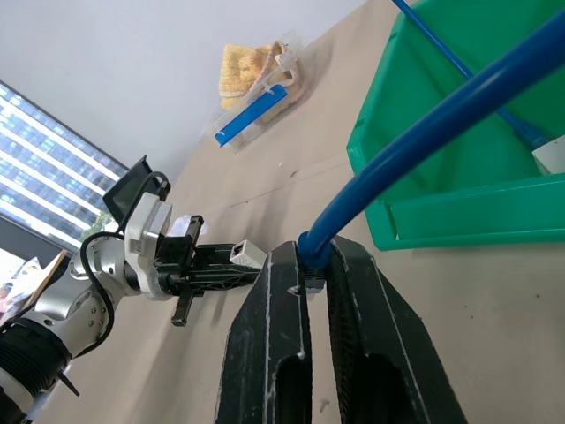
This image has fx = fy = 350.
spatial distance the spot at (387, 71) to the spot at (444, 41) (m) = 0.061
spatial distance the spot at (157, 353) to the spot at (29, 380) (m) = 0.123
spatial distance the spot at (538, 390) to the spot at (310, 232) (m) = 0.123
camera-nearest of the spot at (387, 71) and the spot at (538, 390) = spot at (538, 390)
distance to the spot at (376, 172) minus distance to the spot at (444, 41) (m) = -0.161
